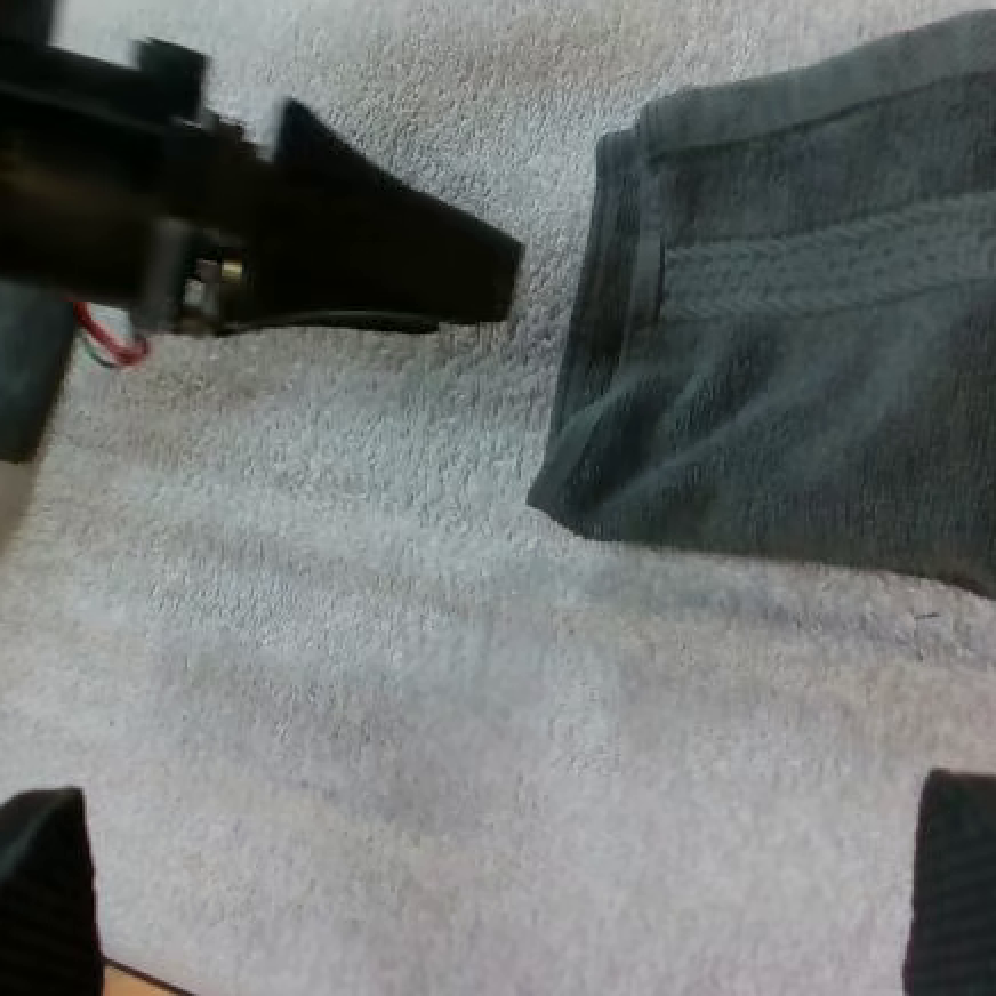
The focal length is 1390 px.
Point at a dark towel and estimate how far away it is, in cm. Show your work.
Pixel: (825, 357)
Edges: (792, 557), (868, 46)
Span in the image = sqrt((868 - 792)^2 + (557 - 46)^2) = 517 px
Physical span: about 15.5 cm
Distance from the camera = focal length * physical span / span in the image = 1390 * 15.5 / 517 = 41.7 cm
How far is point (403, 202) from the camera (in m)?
0.356
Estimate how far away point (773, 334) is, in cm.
41.0
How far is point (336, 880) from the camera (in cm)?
44.6
